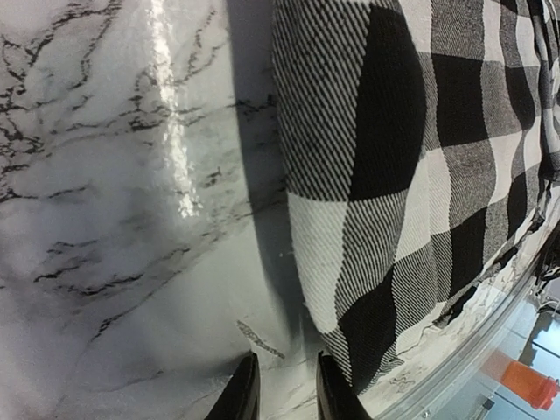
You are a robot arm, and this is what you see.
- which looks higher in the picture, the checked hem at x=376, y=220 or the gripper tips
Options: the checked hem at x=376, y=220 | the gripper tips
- the checked hem at x=376, y=220
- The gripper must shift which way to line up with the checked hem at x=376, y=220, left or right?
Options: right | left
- right
